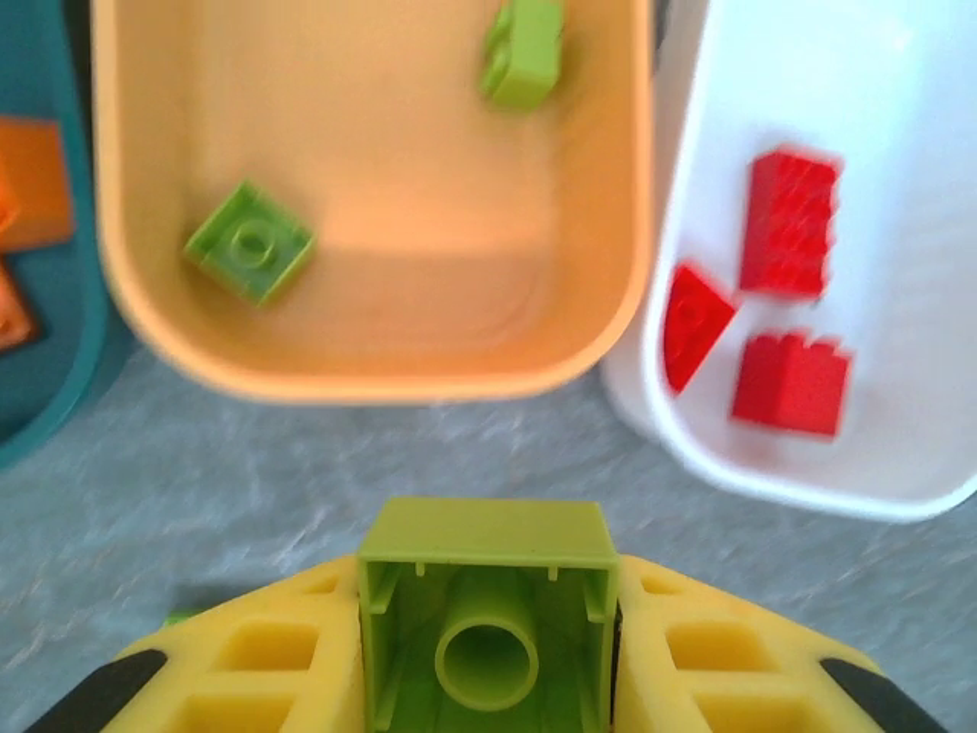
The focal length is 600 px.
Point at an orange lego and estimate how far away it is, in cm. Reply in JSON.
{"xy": [35, 190], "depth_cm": 19.0}
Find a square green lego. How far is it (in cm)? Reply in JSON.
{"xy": [490, 594], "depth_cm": 8.0}
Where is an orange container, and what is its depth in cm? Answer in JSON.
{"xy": [480, 268], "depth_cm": 24.8}
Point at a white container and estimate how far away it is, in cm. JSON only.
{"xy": [860, 80], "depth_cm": 28.9}
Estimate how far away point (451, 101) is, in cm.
24.5
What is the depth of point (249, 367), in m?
0.18
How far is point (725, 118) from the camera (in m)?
0.27
